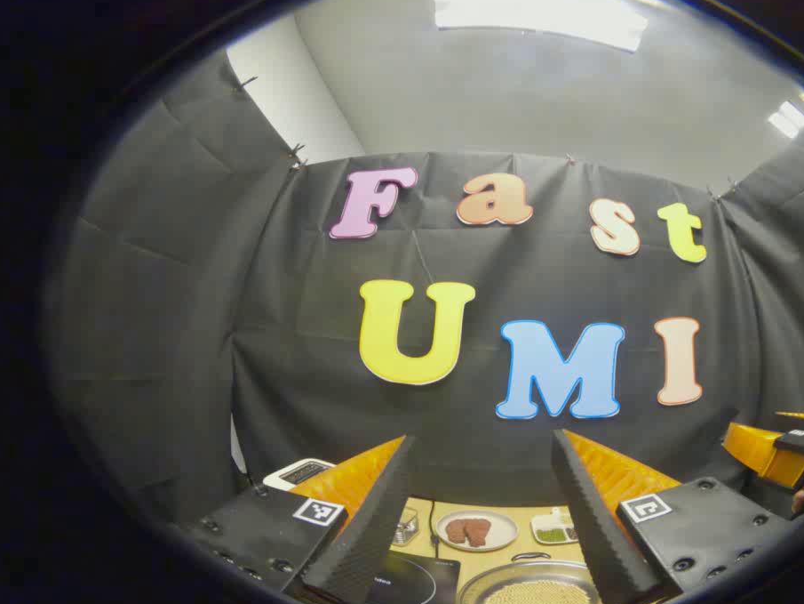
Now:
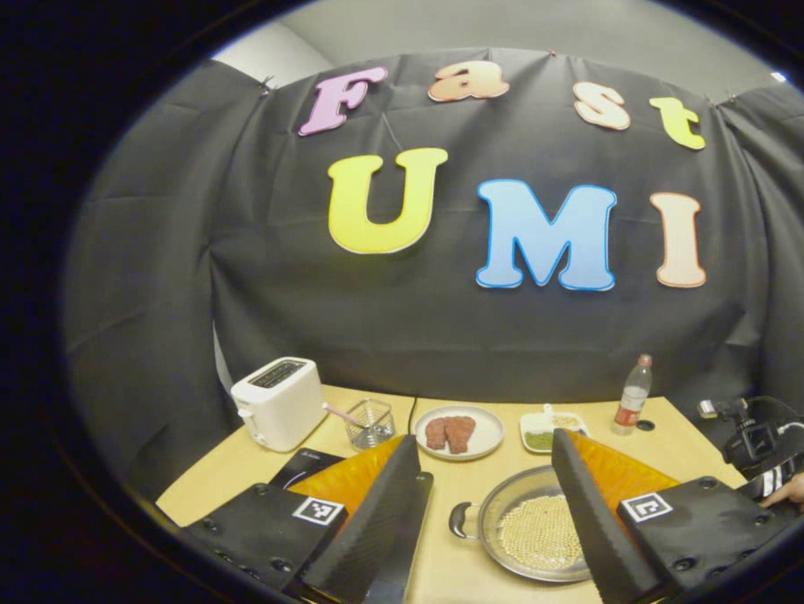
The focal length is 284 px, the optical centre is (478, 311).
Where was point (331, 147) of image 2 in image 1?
[362, 257]
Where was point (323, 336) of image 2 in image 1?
[348, 445]
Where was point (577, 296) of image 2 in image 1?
[585, 423]
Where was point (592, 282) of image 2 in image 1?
[599, 410]
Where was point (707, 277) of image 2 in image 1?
[703, 390]
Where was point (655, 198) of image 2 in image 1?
[659, 326]
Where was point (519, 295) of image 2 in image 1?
[534, 424]
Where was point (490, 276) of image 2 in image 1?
[509, 409]
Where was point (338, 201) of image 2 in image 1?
[370, 326]
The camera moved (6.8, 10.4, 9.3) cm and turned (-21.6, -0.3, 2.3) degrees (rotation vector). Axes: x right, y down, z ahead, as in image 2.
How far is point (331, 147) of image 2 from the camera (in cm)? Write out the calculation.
Same point in image 1: (362, 257)
Lens distortion: too large to triangulate
Depth by eye ≈ 66.0 cm
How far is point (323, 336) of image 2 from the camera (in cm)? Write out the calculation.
Same point in image 1: (348, 445)
Lens distortion: too large to triangulate
Depth by eye ≈ 76.5 cm
